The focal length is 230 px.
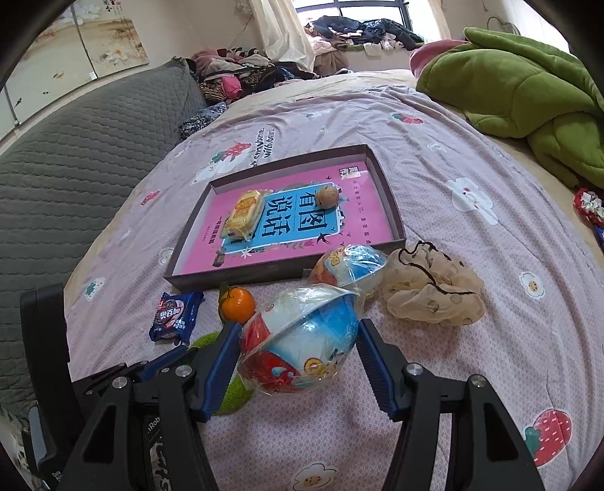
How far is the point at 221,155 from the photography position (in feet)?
1.777

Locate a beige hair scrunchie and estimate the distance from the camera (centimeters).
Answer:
(430, 286), 14.2 centimeters

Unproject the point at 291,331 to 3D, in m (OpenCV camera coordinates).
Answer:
(-0.004, 0.029, 0.097)

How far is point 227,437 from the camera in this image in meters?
0.149

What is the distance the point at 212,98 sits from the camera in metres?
1.286

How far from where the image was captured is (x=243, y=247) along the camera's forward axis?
11.97 inches

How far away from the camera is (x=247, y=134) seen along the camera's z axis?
596 millimetres

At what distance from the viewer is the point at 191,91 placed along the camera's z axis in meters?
1.144

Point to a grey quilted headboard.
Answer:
(68, 159)

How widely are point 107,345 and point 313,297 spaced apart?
1.175 feet

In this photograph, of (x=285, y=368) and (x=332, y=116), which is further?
(x=332, y=116)

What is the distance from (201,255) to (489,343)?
14.33 inches

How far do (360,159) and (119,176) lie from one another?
911mm

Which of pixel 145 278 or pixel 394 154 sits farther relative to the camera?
pixel 394 154

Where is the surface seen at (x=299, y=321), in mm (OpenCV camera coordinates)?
(0, 25, 100)

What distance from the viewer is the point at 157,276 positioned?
1.033ft

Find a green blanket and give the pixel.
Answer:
[520,87]

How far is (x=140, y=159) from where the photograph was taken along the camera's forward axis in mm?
789

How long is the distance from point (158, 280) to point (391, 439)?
35.6cm

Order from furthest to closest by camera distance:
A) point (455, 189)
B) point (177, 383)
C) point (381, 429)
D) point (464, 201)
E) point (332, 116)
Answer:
point (332, 116), point (455, 189), point (464, 201), point (381, 429), point (177, 383)
